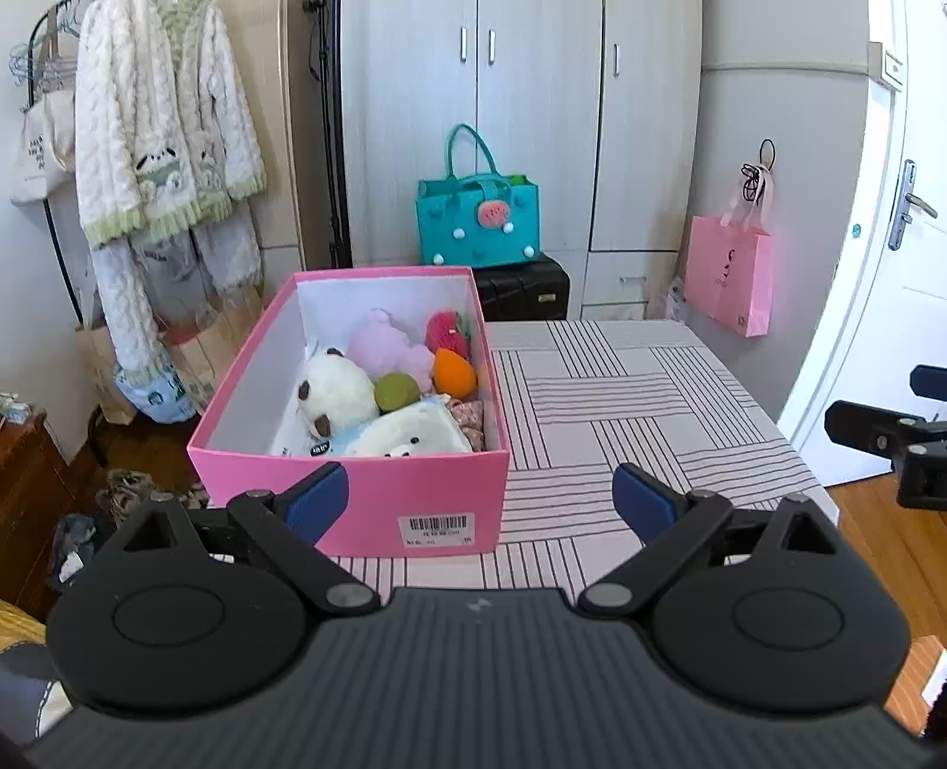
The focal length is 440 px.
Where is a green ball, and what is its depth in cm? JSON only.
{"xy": [395, 393], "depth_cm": 38.9}
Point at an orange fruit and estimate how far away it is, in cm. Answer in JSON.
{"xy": [453, 373], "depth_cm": 42.2}
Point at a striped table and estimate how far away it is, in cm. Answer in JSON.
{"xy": [622, 403], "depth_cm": 46.6}
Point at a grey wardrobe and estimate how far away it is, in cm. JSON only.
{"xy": [533, 119], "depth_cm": 105.4}
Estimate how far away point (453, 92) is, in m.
0.983
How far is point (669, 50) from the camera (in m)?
0.966
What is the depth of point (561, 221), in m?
1.235
